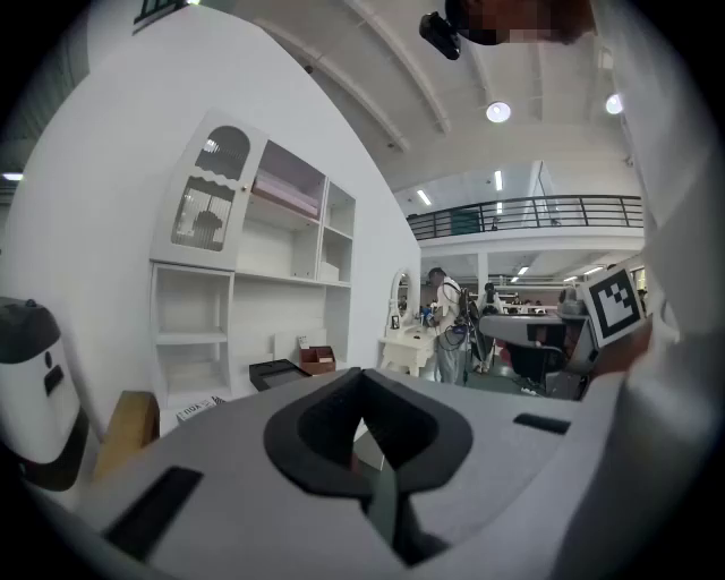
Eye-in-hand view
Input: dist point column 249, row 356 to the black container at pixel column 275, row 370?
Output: approx. 230 mm
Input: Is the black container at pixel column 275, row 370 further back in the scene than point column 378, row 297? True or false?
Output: false
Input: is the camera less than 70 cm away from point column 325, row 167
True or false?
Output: false
